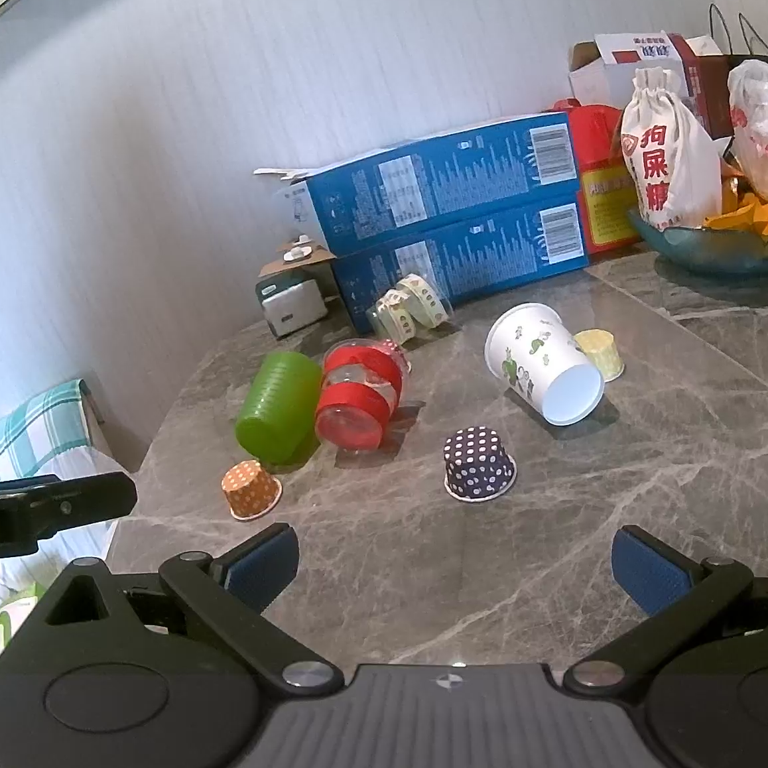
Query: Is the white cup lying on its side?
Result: Yes, it is.
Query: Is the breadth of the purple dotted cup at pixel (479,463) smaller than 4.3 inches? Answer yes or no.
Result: yes
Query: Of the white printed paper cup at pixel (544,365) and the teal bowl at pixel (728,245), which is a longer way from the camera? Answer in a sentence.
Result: That would be the teal bowl.
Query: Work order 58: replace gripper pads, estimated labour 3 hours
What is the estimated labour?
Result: 3 hours
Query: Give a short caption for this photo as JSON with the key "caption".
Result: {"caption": "Gripper over a marbled table with assorted cups and boxes"}
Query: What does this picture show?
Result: A robot gripper faces a grey marbled tabletop scattered with colourful cups and small containers, with blue boxes and a bowl of items behind them.
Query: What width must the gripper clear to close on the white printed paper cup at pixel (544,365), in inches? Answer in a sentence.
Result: I'd say 2.2 inches.
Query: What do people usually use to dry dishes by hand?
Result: A dish towel
